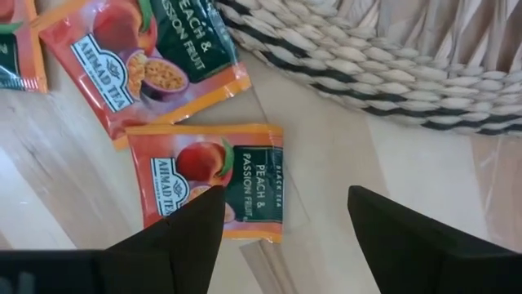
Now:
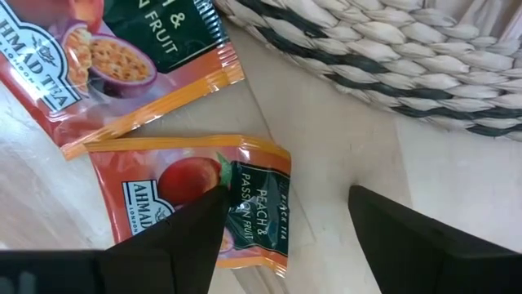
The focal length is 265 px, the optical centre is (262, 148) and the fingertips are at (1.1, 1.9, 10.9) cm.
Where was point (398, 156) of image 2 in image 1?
[372, 145]
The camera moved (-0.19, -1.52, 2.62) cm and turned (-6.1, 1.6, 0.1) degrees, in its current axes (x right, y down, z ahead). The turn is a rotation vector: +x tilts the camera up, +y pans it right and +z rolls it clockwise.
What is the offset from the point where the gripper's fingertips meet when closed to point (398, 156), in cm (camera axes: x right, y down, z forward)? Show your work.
Match in image 1: (372, 145)
Lens distortion: small
Corrected for the turn = (372, 145) rotated by (6.1, -1.6, -0.1) degrees = (364, 117)
Shift in y = 117 - 156 = -39 px
Pixels from centre = 117 - 148 = -31 px
Depth = (focal length * move down - pixels from centre * move ahead) / shift = (265 * (-1.52) - (-31) * 2.62) / (-39) = (-402.8 - (-81.22)) / (-39) = -321.58 / (-39) = 8.2 cm
Right of the camera = (x - centre x) * depth / focal length = (398 - 262) * 8.2 / 265 = 4.2 cm
Down from the camera = (y - centre y) * depth / focal length = (156 - 148) * 8.2 / 265 = 0.2 cm
From the fingertips = (right, down, depth) - fingertips = (4.2, 0.2, 8.2) - (1.1, 1.9, 10.9) = (3.1, -1.7, -2.7) cm
Between the fingers? no
